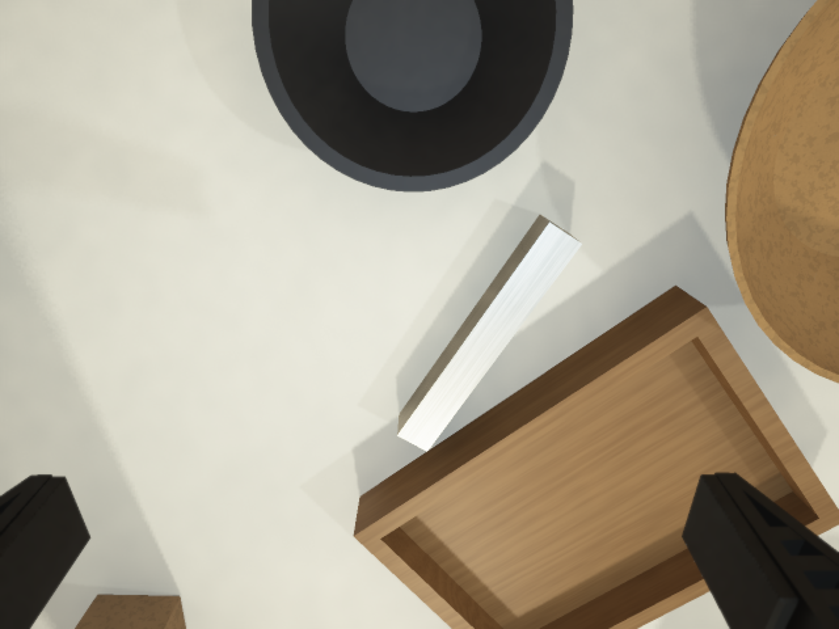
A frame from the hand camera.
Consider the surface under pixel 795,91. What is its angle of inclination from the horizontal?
42°
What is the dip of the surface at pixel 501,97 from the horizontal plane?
48°
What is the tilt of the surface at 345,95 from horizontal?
48°
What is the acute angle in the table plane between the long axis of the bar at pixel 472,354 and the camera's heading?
31°
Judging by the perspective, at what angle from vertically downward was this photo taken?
21°
